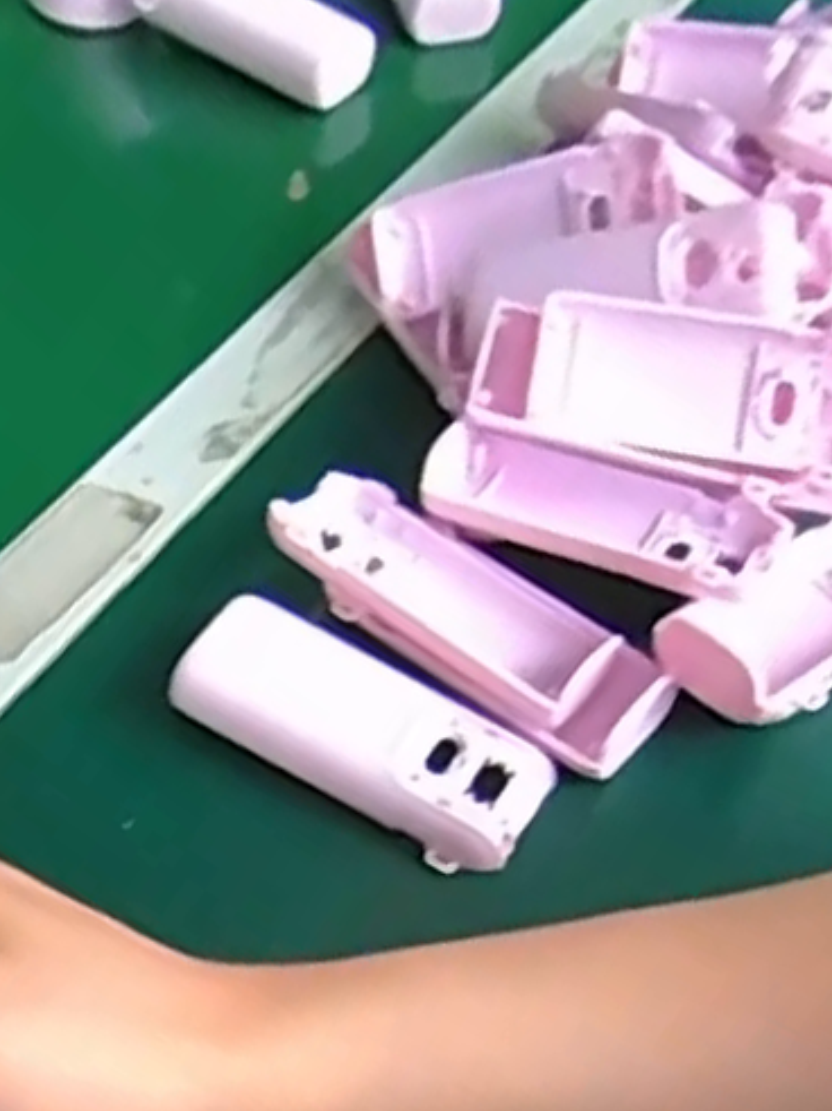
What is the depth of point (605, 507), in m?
0.45
